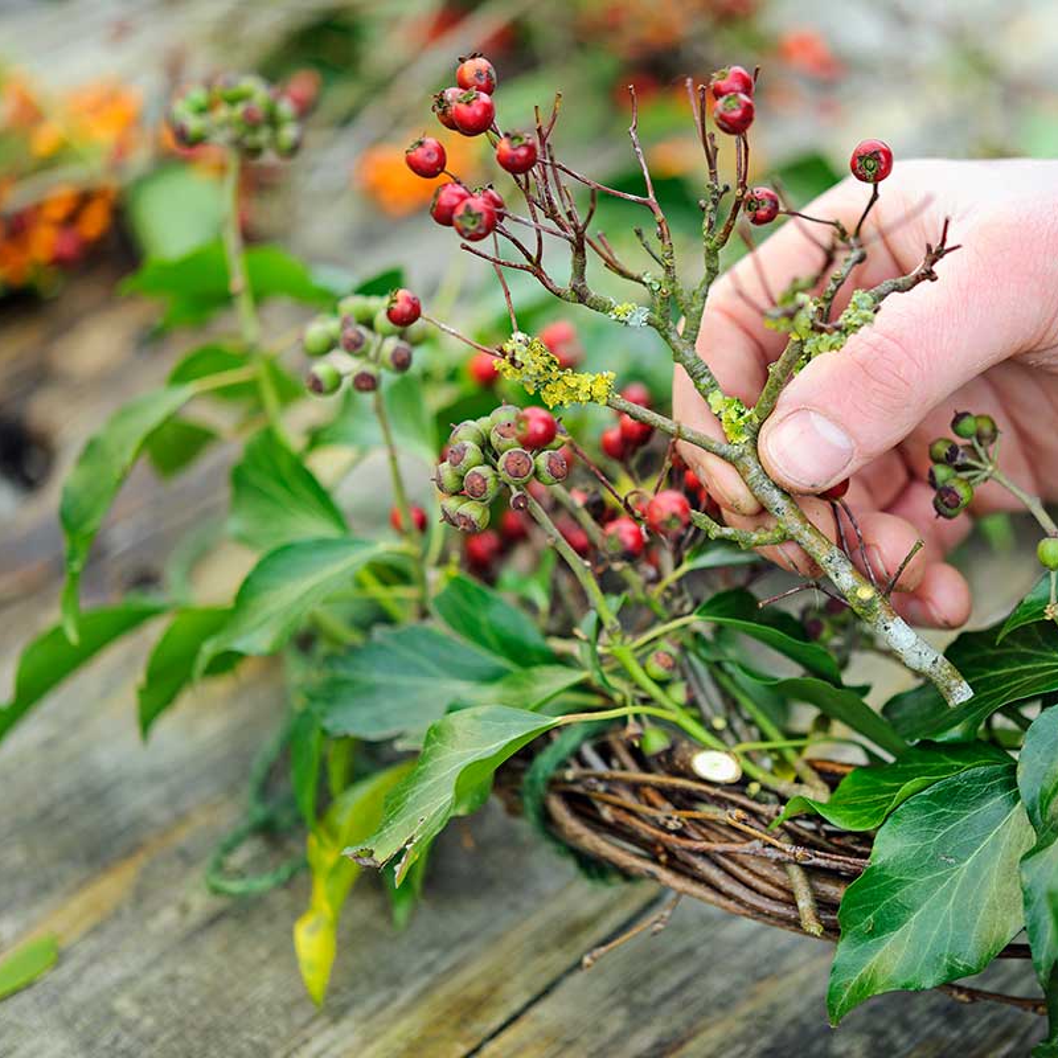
Camera-wise, the small green leaf at x=934, y=889 or the ivy stem at x=244, y=288, which is closer? Return JSON.
Answer: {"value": "small green leaf"}
Could you figure out which of the spot at x=254, y=718 and the wicker wreath is farther away? Return JSON.
Answer: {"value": "spot at x=254, y=718"}
Quick one: the spot at x=495, y=839 or the spot at x=113, y=568, which is farther out from the camera? Return JSON.
Answer: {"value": "spot at x=113, y=568"}
Depth estimate for the ivy leaf at x=423, y=683, please. In centimeters, please. Return JSON.
Answer: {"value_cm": 59.5}
the depth at the spot at x=150, y=894 (centimeters)? Return JSON.
Answer: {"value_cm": 65.2}
Compute the norm of the vector from the ivy leaf at x=423, y=683 to the ivy stem at x=244, y=288. In centimeters, please. Return JSON.
Answer: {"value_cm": 16.2}
Could you tell me how far apart the small green leaf at x=934, y=889 and the wicker wreath at x=713, y=843 really are (centimeters)? Return JSON.
Answer: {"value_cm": 6.9}
